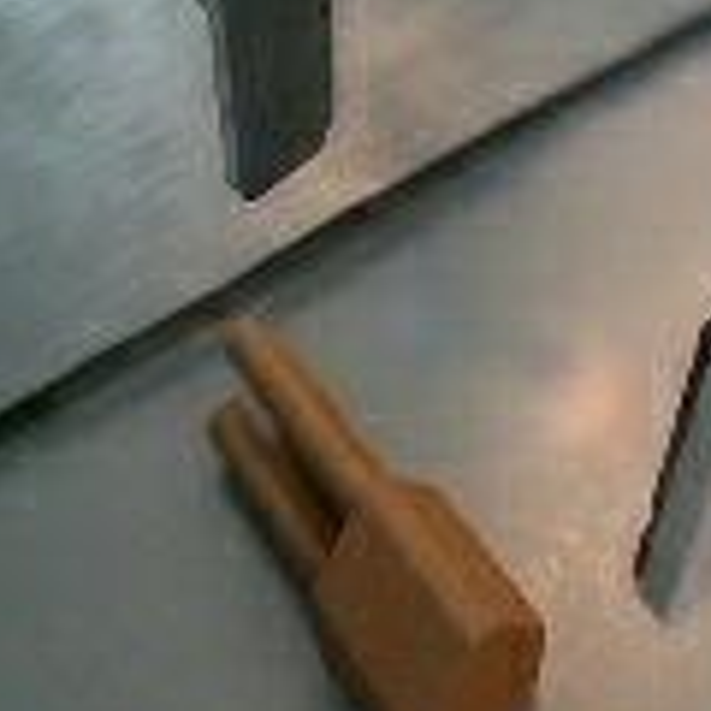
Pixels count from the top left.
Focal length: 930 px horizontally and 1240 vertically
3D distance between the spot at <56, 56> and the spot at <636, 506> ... 19 centimetres
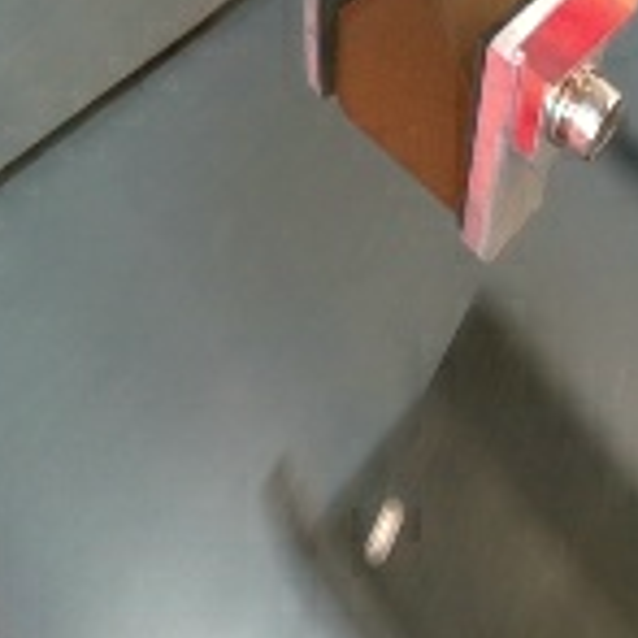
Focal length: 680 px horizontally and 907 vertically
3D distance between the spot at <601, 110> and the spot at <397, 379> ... 21 centimetres
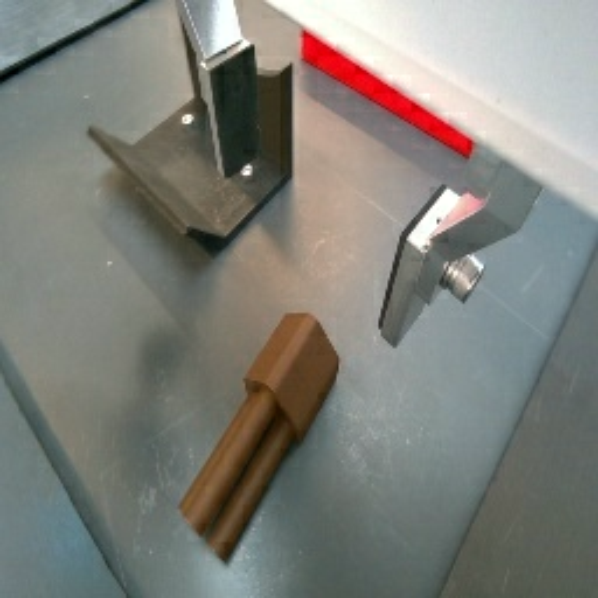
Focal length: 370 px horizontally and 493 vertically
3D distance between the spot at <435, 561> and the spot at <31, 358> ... 26 centimetres
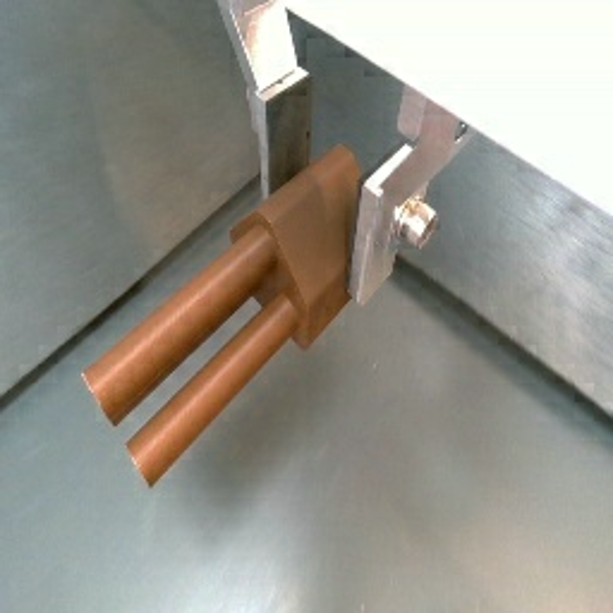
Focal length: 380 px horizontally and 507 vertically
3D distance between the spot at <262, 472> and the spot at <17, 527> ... 11 centimetres
